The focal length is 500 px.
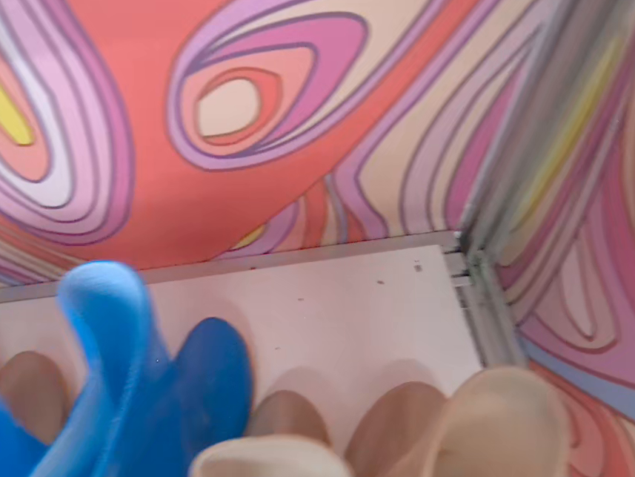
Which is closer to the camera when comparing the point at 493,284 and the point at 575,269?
the point at 575,269

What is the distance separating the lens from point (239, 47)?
1.393ft

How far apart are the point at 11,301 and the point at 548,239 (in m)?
0.583

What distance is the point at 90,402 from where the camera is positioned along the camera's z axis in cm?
20.0

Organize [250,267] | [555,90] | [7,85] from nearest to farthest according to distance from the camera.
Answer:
[7,85] < [555,90] < [250,267]

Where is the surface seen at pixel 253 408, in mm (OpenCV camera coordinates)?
(-64, 154, 467)

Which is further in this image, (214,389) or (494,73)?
(494,73)

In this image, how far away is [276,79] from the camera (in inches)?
17.70

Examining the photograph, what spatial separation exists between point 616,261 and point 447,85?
0.611ft

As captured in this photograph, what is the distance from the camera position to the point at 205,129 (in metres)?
0.471

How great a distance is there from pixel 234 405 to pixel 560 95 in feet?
1.186

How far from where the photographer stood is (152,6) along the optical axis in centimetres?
38.5

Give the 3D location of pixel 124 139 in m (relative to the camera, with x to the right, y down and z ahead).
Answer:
(-0.185, -0.088, 0.459)

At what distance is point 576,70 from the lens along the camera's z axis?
45.9 centimetres

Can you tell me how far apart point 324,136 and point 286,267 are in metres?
0.144

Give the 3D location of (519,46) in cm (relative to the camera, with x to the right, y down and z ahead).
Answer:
(15.1, -13.8, 47.4)

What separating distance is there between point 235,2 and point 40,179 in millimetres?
250

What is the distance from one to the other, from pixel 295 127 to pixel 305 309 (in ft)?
0.576

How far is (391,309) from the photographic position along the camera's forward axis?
548 millimetres

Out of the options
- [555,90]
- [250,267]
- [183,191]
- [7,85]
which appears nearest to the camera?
[7,85]

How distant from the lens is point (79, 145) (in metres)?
0.452

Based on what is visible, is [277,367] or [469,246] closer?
[277,367]

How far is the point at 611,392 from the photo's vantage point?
443mm
